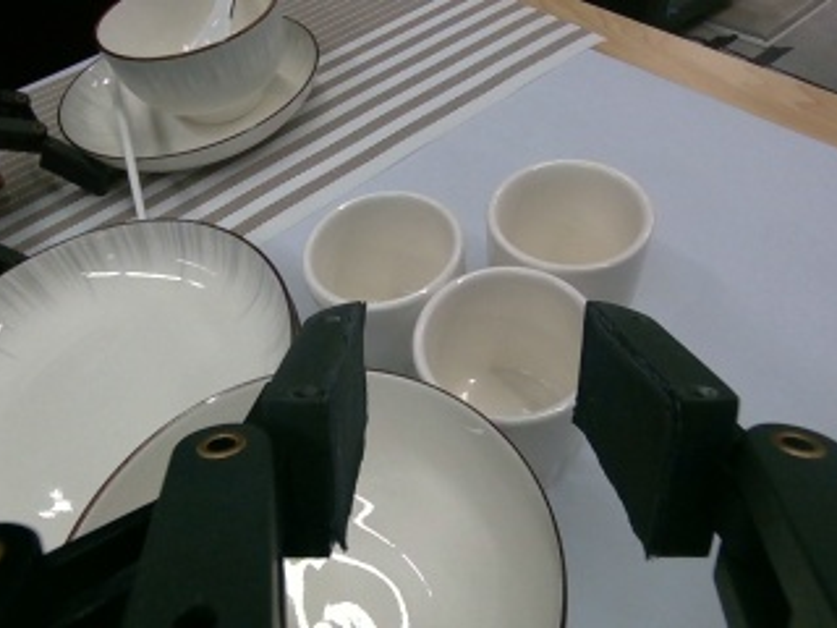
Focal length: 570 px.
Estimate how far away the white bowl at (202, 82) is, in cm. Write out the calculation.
Physical span ≈ 9.8 cm
Edges: (108, 61), (278, 61)
Apparent span = 278 − 108 = 170 px
Depth = focal length × physical span / apparent span = 570 × 9.8 / 170 = 32.9 cm
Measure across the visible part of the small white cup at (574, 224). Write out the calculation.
Physical span ≈ 6.1 cm
Edges: (495, 198), (644, 248)
Apparent span = √((644 − 495)² + (248 − 198)²) = 157 px
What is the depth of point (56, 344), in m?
0.28
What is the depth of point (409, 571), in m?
0.18
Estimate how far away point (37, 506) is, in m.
0.23
